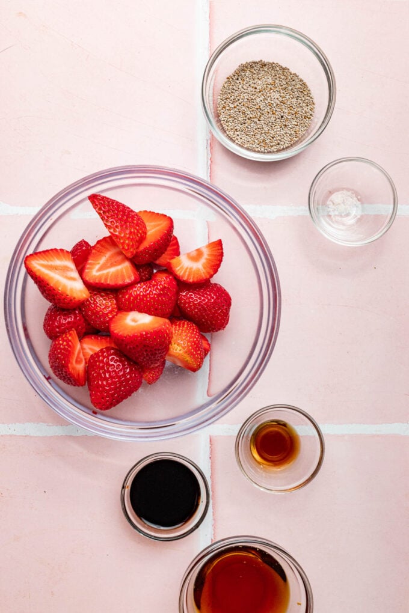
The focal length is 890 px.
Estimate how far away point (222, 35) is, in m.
0.61
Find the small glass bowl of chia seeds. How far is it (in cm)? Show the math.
Position in the image: (268, 92)
Endpoints: (241, 155), (293, 30)
Size in the image = √((293 − 241)² + (155 − 30)²) = 135 px
Real size ≈ 9.3 cm
Depth = focal length × real size / size in the image = 890 × 9.3 / 135 = 61.3 cm
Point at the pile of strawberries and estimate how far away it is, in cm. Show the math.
Position in the image: (127, 304)
Endpoints: (50, 366), (219, 240)
Size in the image = √((219 − 50)² + (366 − 240)²) = 211 px
Real size ≈ 13.3 cm
Depth = focal length × real size / size in the image = 890 × 13.3 / 211 = 56.1 cm
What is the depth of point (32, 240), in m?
0.58
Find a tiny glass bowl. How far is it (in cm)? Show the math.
Position in the image: (280, 54)
Endpoints: (204, 74), (334, 86)
Size in the image = √((334 − 204)² + (86 − 74)²) = 131 px
Real size ≈ 9.0 cm
Depth = focal length × real size / size in the image = 890 × 9.0 / 131 = 61.1 cm
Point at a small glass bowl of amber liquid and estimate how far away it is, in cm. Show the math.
Position in the image: (279, 448)
Endpoints: (236, 457), (323, 439)
Size in the image = √((323 − 236)² + (457 − 439)²) = 89 px
Real size ≈ 6.0 cm
Depth = focal length × real size / size in the image = 890 × 6.0 / 89 = 60.0 cm
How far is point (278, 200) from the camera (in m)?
0.61
